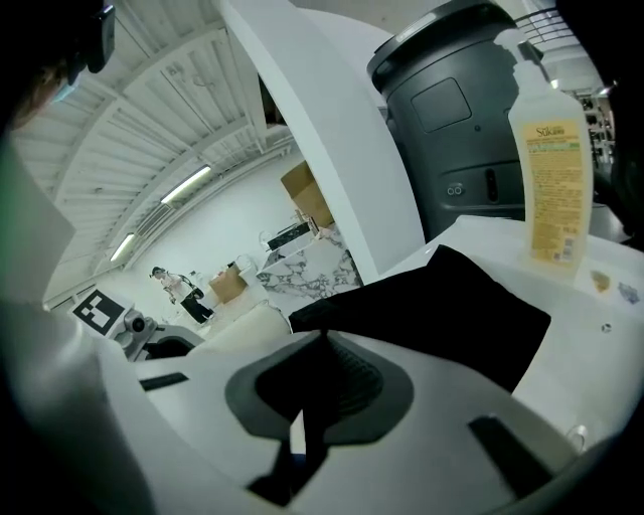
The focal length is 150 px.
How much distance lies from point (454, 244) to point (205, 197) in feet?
15.32

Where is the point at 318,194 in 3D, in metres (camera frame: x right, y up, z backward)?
(-0.075, 0.656, -1.544)

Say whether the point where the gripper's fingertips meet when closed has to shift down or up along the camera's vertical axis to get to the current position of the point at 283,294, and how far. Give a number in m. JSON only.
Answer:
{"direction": "down", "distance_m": 0.144}

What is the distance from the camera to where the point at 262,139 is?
8.256ft

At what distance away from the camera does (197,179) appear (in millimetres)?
2738

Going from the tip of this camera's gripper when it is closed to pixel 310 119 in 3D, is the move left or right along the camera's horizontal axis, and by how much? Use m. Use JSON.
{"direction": "left", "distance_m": 0.035}

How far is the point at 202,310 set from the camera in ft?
8.65

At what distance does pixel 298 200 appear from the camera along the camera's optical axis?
1.56 m

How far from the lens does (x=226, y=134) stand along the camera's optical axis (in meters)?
1.88

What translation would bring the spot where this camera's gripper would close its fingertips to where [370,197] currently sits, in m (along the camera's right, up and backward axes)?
(0.142, 0.230, -0.324)

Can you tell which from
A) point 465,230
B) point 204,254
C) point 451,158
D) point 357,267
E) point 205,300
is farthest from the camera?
point 204,254

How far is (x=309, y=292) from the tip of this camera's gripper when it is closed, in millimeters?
709

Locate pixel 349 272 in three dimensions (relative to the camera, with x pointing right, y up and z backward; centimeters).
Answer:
(13.1, -8.5, -81.9)

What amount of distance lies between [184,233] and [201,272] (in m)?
1.16

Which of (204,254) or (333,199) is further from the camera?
(204,254)

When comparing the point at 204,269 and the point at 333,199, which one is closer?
the point at 333,199

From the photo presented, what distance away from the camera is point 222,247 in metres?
3.56

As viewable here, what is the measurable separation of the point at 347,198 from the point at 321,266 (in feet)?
1.38

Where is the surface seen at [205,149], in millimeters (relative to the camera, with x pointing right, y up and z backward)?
(-2040, 1829, -1871)

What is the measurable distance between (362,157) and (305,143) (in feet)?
0.71

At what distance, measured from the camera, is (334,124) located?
0.35 m

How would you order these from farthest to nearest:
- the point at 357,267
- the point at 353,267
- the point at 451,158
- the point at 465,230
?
1. the point at 353,267
2. the point at 357,267
3. the point at 451,158
4. the point at 465,230

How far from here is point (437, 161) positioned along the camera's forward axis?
0.37m

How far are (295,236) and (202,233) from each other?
3477 millimetres

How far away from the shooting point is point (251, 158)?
10.251ft

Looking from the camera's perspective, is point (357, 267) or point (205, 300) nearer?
point (357, 267)

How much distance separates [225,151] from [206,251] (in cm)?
257.1
